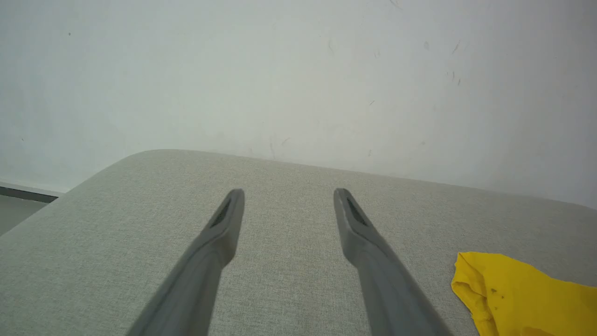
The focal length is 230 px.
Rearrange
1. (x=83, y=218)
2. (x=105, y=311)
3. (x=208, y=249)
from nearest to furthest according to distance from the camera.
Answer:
1. (x=208, y=249)
2. (x=105, y=311)
3. (x=83, y=218)

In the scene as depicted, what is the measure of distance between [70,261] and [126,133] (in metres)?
0.536

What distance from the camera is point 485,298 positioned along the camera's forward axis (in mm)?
214

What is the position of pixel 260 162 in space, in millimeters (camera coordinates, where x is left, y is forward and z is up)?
(77, 472, -5)

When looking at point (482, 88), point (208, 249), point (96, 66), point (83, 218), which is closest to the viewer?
point (208, 249)

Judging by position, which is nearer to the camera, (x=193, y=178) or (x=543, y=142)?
(x=193, y=178)

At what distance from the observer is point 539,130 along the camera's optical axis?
1.751 ft

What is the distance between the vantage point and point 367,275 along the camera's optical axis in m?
0.068

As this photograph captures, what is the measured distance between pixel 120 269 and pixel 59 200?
0.675ft

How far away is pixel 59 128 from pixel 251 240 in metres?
0.819

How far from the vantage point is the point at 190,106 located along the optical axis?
0.604 meters

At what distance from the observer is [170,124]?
2.081 feet

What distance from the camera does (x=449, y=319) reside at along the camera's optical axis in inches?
7.99

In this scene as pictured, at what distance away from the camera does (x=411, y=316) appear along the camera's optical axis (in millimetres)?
52

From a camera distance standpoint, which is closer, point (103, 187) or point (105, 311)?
point (105, 311)

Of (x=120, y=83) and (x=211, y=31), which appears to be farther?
(x=120, y=83)

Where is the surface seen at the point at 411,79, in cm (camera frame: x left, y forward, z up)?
(-25.8, 51.8, 18.2)

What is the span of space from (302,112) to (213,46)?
0.840 ft

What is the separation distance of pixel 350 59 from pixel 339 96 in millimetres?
85

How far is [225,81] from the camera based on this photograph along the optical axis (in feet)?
1.861

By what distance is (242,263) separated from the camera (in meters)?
0.238

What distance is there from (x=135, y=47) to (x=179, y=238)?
1.742 feet

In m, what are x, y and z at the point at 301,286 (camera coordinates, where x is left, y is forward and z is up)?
(-0.004, 0.220, -0.122)
